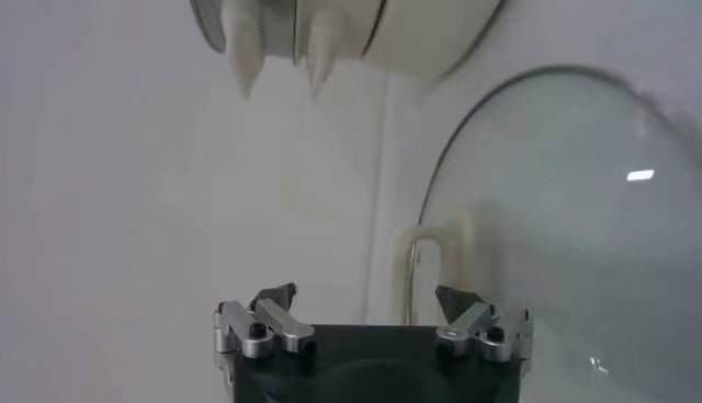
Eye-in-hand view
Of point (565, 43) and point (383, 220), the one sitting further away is point (383, 220).
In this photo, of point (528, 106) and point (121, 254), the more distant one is point (121, 254).
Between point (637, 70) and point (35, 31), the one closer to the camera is point (637, 70).
